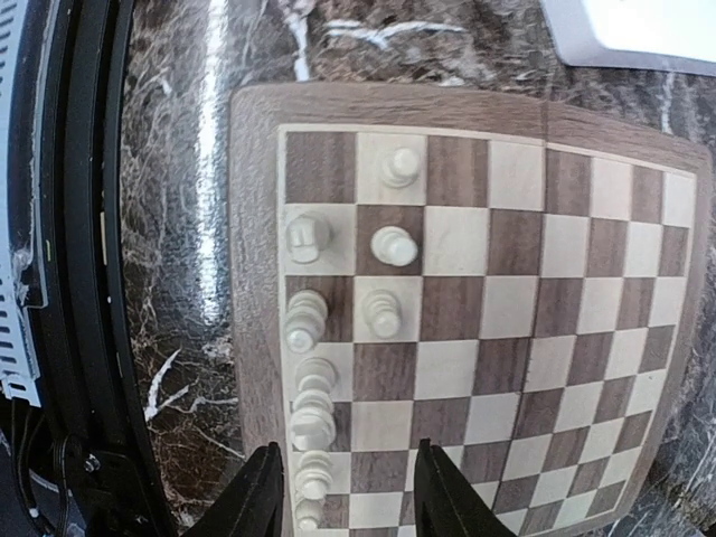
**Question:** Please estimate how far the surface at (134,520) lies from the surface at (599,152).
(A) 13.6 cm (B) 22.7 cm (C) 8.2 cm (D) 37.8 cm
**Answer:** D

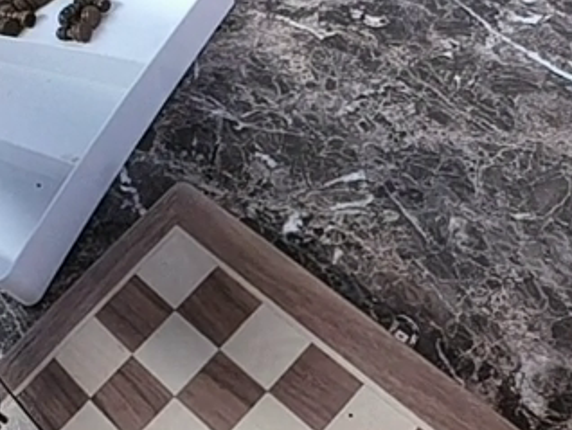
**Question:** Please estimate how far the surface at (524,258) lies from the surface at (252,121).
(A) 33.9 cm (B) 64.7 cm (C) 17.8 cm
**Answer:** C

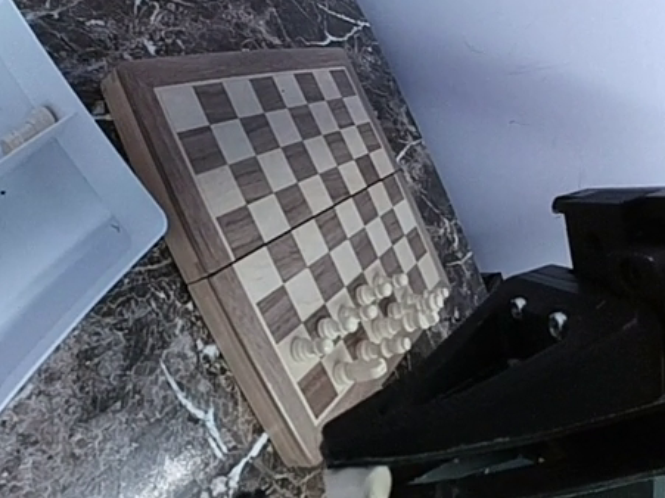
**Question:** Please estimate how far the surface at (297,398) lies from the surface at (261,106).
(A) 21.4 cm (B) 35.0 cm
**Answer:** A

